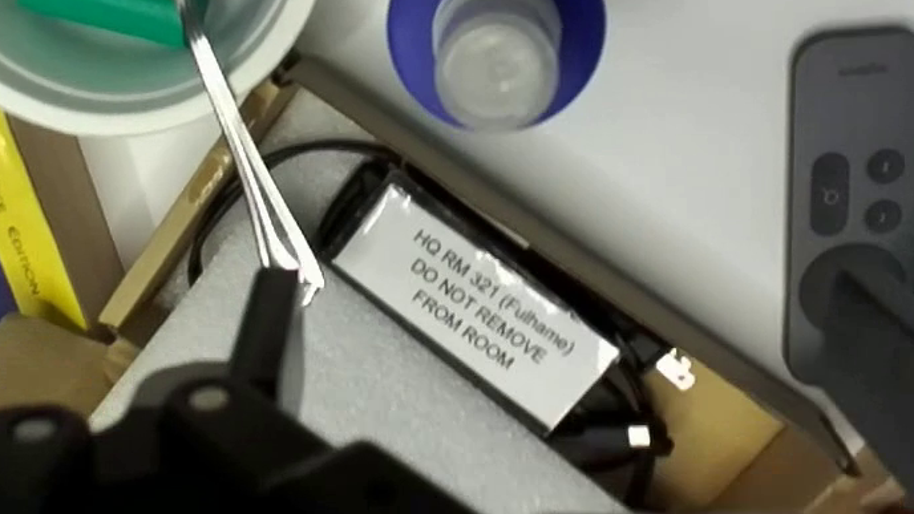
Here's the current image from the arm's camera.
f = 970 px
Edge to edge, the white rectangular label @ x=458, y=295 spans 4 centimetres.
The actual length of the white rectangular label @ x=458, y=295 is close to 10 centimetres.
